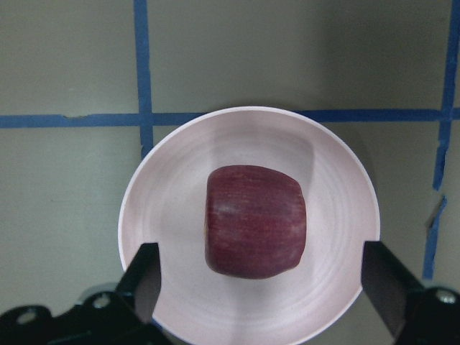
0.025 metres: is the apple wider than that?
yes
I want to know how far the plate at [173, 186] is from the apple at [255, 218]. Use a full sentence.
The distance separating the plate and the apple is roughly 0.089 metres.
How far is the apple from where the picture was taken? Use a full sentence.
The apple appears at a camera distance of 0.196 metres.
